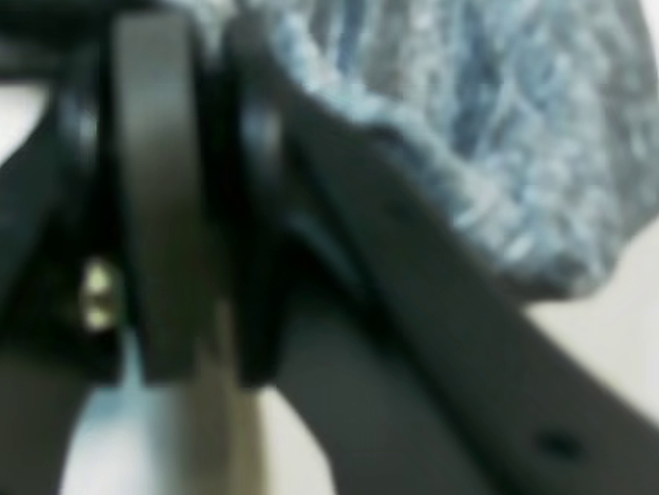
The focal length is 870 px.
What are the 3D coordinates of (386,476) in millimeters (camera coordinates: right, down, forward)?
(4, 19, 77)

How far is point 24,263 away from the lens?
2.98 inches

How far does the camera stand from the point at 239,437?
0.126m

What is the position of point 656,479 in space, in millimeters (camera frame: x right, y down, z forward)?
(20, 14, 60)

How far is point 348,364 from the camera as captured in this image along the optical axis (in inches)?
3.25

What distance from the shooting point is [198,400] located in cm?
12.4

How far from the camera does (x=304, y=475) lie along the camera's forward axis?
0.423 feet

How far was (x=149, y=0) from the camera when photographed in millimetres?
106

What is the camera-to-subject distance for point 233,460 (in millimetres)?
126

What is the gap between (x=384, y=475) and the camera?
0.078 metres

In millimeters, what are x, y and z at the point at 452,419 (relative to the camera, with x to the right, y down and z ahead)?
(8, 12, 64)

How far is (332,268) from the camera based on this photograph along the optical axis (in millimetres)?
82
